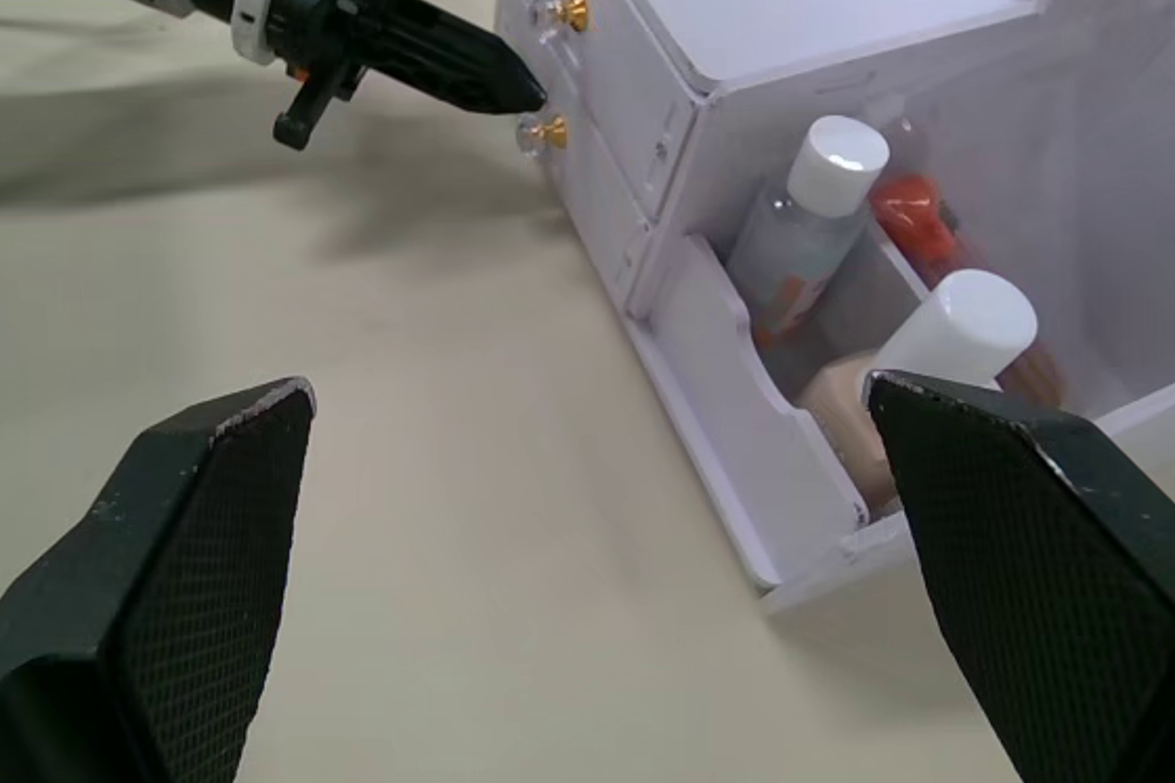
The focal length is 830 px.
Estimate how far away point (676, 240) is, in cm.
28.1
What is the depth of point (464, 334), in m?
0.320
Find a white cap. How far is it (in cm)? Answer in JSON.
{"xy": [842, 160], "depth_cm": 22.7}
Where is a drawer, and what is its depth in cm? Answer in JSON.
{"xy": [636, 97], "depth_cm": 27.0}
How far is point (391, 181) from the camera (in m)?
0.358
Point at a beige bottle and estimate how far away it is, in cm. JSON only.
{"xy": [972, 328], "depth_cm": 19.3}
